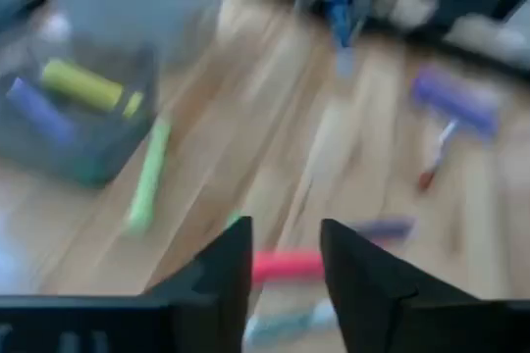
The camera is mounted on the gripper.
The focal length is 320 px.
- Between the purple marker near (33, 106) and the green marker near (140, 209), which would max() with key set to pixel x return, the green marker near (140, 209) or the purple marker near (33, 106)?
= the green marker
- If the purple marker near (33, 106) tows the green marker near (140, 209) behind it, which way is the pair heading in the image, left or right?
= left
- If the items were listed from top to bottom as they appear in the image, would the purple marker near (33, 106) come before the green marker near (140, 209)?
= yes
- If an object at the centre and the yellow marker near (67, 77) were listed from right to left, would the yellow marker near (67, 77) be listed after or before the centre object?
= after
